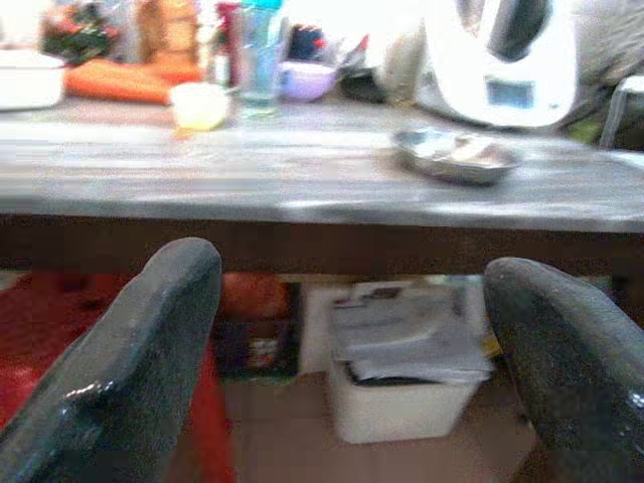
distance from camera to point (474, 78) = 75.0cm.
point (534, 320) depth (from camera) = 8.0cm.
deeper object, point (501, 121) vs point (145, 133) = Point (501, 121).
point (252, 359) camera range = 106.7cm.
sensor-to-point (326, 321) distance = 100.6cm.
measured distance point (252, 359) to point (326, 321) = 23.3cm.
